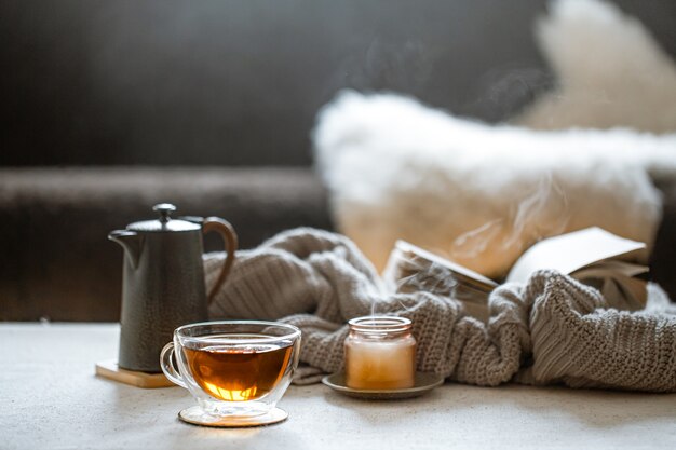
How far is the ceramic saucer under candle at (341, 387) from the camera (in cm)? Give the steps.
Endpoints: (323, 383), (443, 381)
True size ≈ 10.5 cm
Apparent size = sqrt((443 - 323)^2 + (383 - 381)^2) = 120 px
Focal length ≈ 1550 px
Distance = focal length * true size / apparent size = 1550 * 10.5 / 120 = 135.6 cm
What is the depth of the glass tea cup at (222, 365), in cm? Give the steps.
Endpoints: (159, 362), (298, 362)
True size ≈ 11.4 cm
Apparent size = 298 - 159 = 139 px
Distance = focal length * true size / apparent size = 1550 * 11.4 / 139 = 127.1 cm
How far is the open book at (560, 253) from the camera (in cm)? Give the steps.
Endpoints: (386, 286), (649, 268)
True size ≈ 25.7 cm
Apparent size = sqrt((649 - 386)^2 + (286 - 268)^2) = 264 px
Distance = focal length * true size / apparent size = 1550 * 25.7 / 264 = 150.9 cm
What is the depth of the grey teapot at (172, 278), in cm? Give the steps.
Endpoints: (160, 203), (160, 373)
True size ≈ 15.5 cm
Apparent size = 373 - 203 = 170 px
Distance = focal length * true size / apparent size = 1550 * 15.5 / 170 = 141.3 cm
